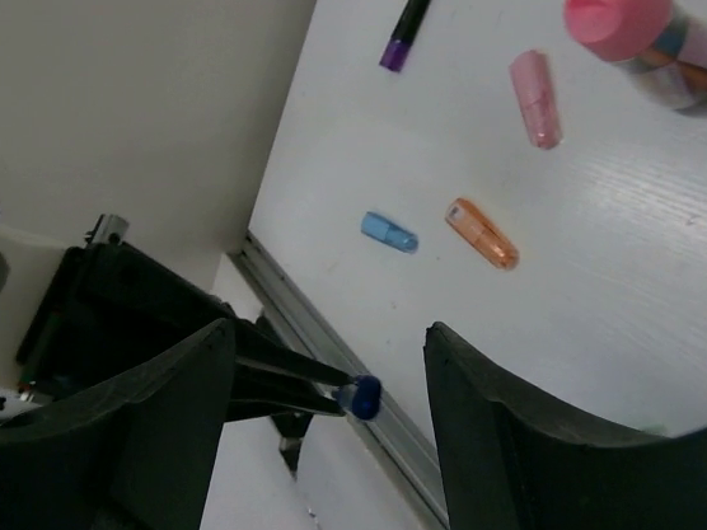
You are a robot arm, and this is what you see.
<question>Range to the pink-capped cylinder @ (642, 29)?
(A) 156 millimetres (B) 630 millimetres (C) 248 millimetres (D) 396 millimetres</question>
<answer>C</answer>
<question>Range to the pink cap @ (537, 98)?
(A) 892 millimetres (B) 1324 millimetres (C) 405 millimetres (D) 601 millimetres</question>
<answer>C</answer>
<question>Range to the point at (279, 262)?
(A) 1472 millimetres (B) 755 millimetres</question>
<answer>B</answer>
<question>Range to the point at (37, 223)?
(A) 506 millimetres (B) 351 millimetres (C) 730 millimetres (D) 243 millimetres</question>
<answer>C</answer>
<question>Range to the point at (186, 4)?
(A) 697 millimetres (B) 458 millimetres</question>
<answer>A</answer>
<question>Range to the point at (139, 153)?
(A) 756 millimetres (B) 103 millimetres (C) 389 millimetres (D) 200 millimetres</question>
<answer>A</answer>
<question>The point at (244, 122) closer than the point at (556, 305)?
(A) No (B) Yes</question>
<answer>A</answer>
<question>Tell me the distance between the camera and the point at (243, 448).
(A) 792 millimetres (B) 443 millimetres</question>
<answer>A</answer>
